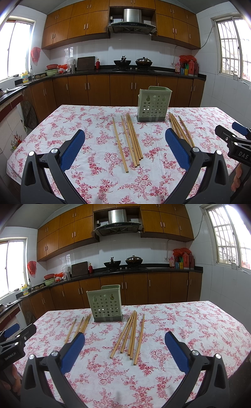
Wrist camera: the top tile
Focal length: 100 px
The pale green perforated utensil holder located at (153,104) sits 37.4 cm from the camera.
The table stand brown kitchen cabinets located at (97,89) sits 151.8 cm from the camera.
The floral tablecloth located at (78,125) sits 35.5 cm from the camera.
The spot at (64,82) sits 143.9 cm from the camera.
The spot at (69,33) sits 128.3 cm from the camera.
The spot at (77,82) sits 145.5 cm from the camera.
